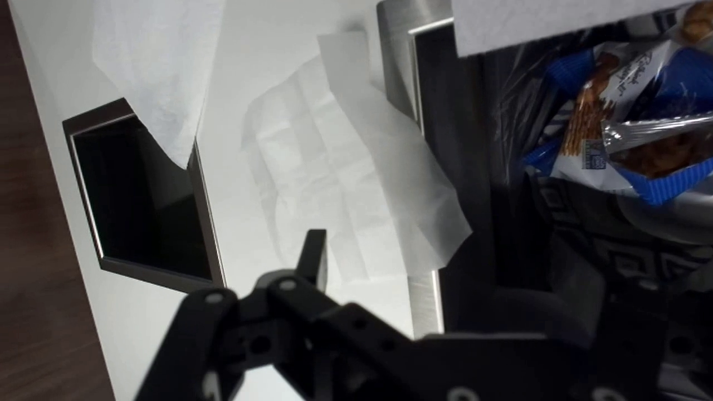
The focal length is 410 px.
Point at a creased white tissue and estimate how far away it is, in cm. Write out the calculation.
Location: (350, 179)
Edge pixels: (284, 81), (396, 274)
Span in the image = √((396 - 284)² + (274 - 81)²) = 223 px
Physical span ≈ 13.0 cm
Depth = focal length · physical span / span in the image = 410 · 13.0 / 223 = 23.9 cm
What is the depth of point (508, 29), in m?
0.157
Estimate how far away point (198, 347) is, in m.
0.090
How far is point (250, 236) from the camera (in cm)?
30.2
